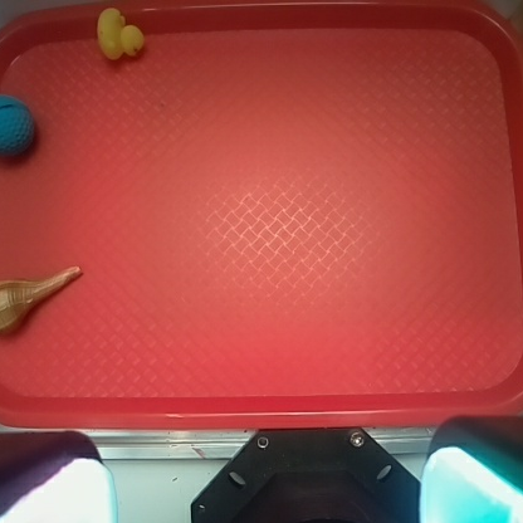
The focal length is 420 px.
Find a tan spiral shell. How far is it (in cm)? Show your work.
Pixel: (15, 303)
Edge pixels: (6, 281), (30, 310)
Apparent size = sqrt((30 - 6)^2 + (310 - 281)^2) = 38 px
Physical size: about 2.4 cm
Depth = focal length * physical size / apparent size = 420 * 2.4 / 38 = 26.5 cm
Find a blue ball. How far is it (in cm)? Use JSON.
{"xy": [5, 123], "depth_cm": 27.0}
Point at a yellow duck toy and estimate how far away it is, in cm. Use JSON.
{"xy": [118, 33], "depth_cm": 27.8}
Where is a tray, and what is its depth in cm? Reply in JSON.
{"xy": [275, 226], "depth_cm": 28.6}
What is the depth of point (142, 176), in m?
0.292
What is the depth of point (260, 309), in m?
0.282
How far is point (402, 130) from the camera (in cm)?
28.9
